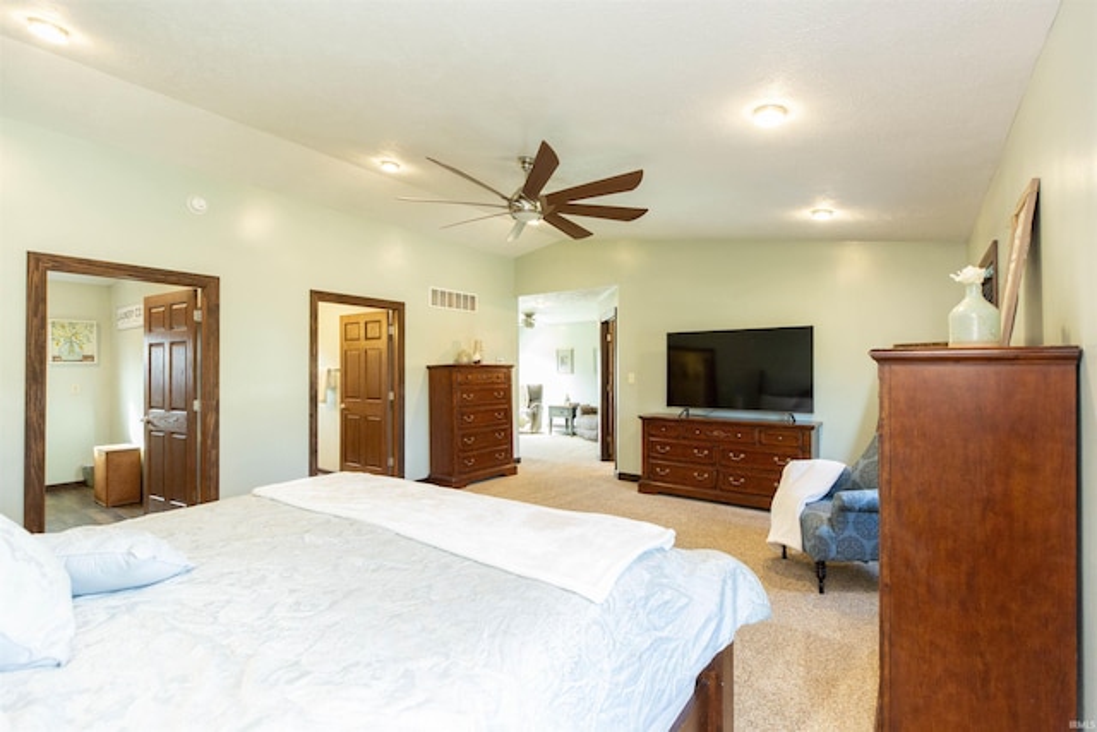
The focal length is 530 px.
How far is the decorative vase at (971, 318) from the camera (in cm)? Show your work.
Opposite edges: (974, 283), (974, 346)
Physical size: about 20.6 cm
Apparent size = 346 - 283 = 63 px
Distance from the camera = focal length * physical size / apparent size = 530 * 20.6 / 63 = 173.3 cm
